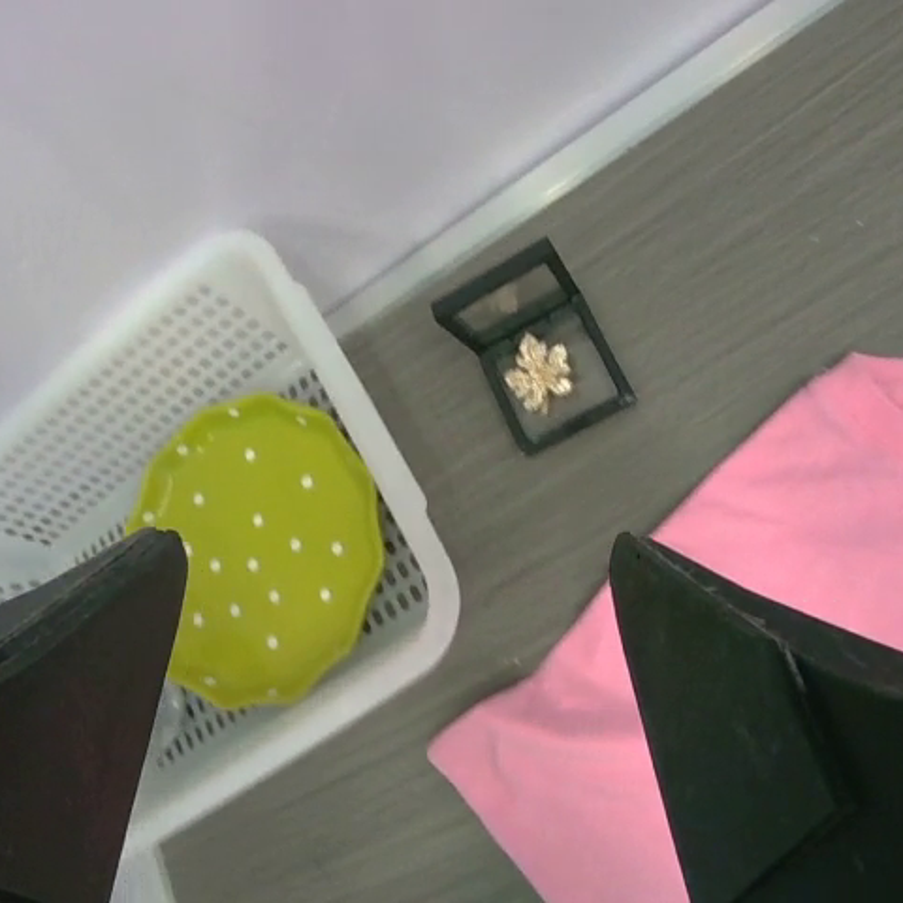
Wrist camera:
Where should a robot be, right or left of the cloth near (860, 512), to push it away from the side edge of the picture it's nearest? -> right
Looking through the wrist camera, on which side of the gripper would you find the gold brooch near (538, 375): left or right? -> right
